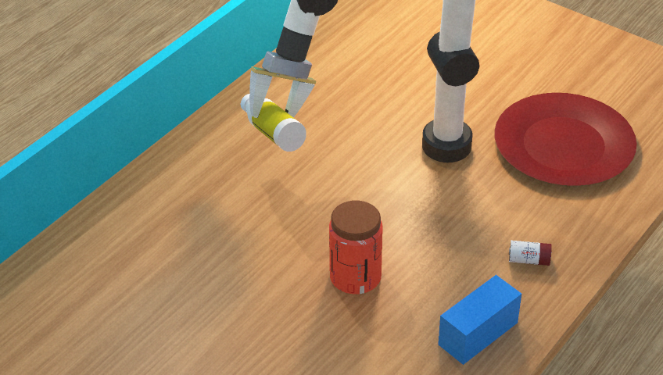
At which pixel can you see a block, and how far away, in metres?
[479, 319], 1.751 metres

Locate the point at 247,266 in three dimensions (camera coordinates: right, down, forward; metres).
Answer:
(-0.128, 0.120, 1.914)

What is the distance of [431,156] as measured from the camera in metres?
2.08

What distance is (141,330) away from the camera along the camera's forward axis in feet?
5.99

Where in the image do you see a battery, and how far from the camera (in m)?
(530, 252), 1.890 m

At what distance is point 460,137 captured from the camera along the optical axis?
2.07m

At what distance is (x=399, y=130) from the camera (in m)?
2.14

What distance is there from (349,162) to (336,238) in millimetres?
304

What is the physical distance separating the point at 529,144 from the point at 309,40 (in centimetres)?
44.0

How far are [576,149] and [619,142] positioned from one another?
72 millimetres

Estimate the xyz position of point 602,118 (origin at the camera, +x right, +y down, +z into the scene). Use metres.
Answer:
(0.459, -0.117, 2.139)

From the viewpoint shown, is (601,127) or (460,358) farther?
(601,127)

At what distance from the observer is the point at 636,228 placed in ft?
6.45

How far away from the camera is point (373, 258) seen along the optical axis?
5.982ft

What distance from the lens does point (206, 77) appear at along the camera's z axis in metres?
2.17

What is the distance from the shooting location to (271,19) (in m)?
2.26

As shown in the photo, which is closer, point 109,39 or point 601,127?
point 601,127

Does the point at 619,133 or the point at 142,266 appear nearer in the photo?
the point at 142,266

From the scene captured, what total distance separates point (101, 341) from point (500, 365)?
57.1 centimetres
